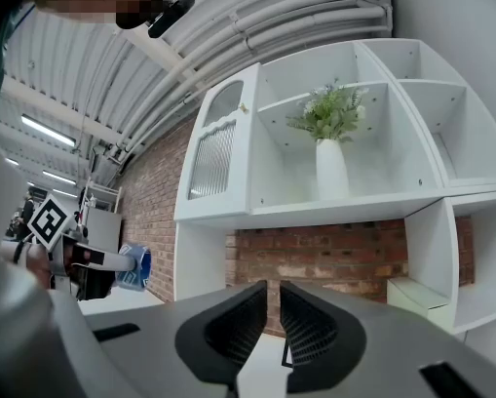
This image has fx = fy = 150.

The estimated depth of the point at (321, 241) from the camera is fifty-one centimetres.
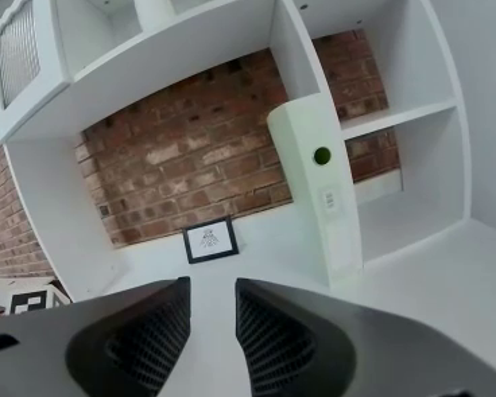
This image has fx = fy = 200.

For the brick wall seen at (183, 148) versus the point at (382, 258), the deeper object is the brick wall seen at (183, 148).
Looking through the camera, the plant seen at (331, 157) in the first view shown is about thirty-two centimetres away.
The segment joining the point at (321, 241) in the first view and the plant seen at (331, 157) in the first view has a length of thirty-four centimetres.
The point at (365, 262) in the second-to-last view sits thirty-nine centimetres from the camera.
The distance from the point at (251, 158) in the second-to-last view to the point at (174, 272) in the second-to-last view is forty-four centimetres.
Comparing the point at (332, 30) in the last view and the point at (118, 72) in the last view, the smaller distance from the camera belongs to the point at (118, 72) in the last view.
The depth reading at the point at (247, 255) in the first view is sixty-seven centimetres.
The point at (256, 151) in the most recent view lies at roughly sixty-two centimetres from the camera.
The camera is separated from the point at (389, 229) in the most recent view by forty-three centimetres.
